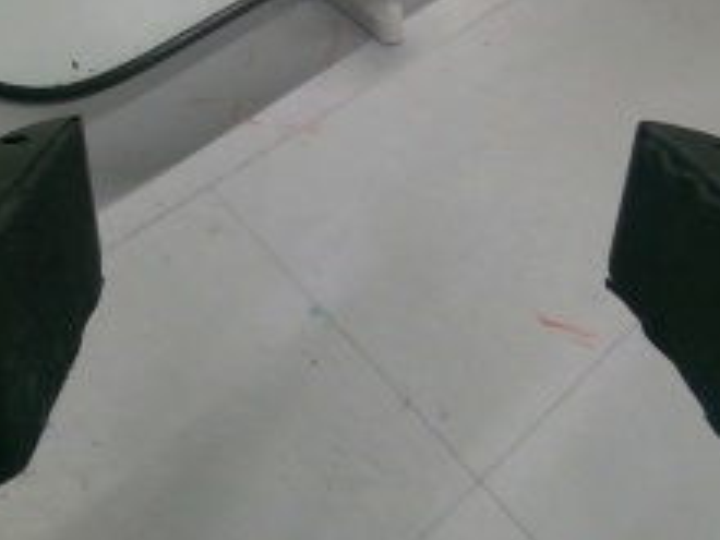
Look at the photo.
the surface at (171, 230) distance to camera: 6.6in.
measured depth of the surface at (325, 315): 6.4in.
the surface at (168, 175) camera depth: 6.9in.
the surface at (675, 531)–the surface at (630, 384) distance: 1.2in.
